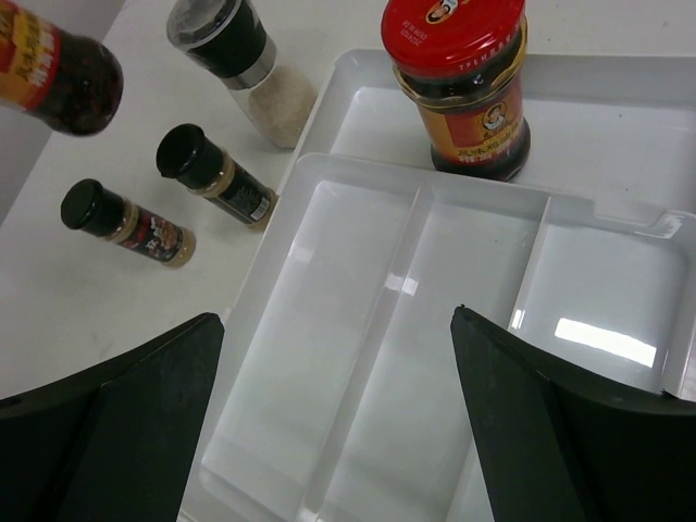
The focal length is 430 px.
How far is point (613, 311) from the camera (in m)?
0.25
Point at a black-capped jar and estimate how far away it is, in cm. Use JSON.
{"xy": [95, 211], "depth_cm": 31.4}
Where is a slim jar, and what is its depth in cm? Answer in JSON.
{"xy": [221, 33], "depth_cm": 27.6}
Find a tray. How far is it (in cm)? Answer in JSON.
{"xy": [337, 423], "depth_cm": 28.0}
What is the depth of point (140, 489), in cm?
9.3
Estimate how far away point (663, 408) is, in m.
0.06
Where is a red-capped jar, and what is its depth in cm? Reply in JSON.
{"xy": [458, 51], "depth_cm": 18.8}
